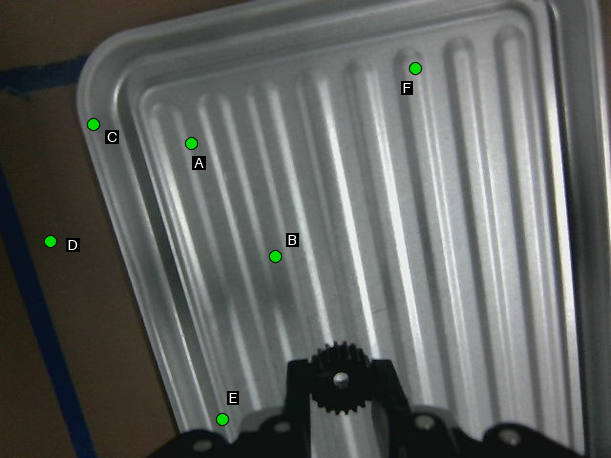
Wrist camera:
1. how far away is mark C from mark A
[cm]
About 3.7 centimetres.
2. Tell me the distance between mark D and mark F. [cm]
About 17.2 centimetres.
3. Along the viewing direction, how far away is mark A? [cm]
About 18.3 centimetres.
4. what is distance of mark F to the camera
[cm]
About 17.8 centimetres.
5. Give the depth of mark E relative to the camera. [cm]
About 21.0 centimetres.
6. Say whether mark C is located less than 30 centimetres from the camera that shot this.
Yes.
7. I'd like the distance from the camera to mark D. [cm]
About 19.3 centimetres.
